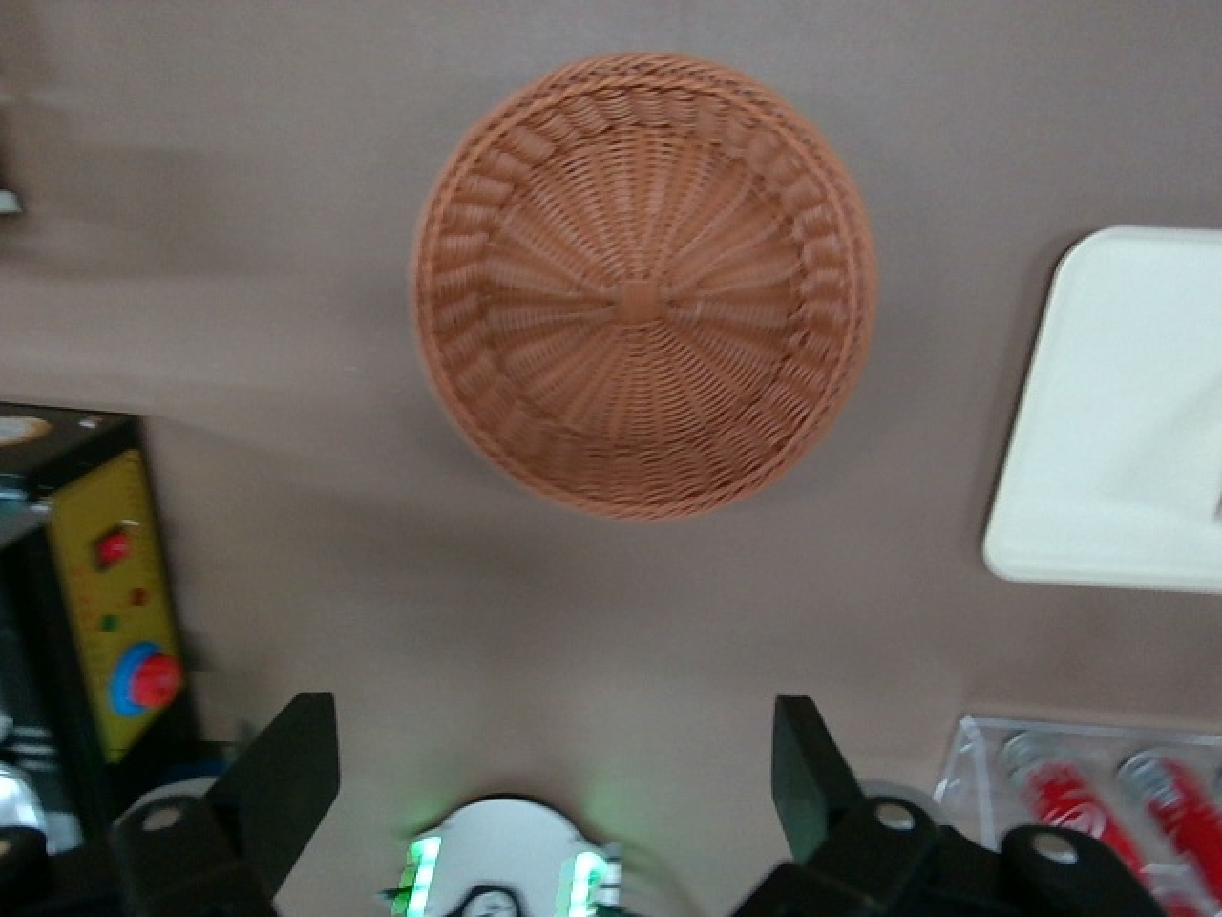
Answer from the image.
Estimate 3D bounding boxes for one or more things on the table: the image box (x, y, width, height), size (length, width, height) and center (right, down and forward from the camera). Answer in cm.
1. round wicker basket: [414, 55, 462, 465], [28.3, 28.0, 5.7], [2.3, -10.2, 49.4] cm

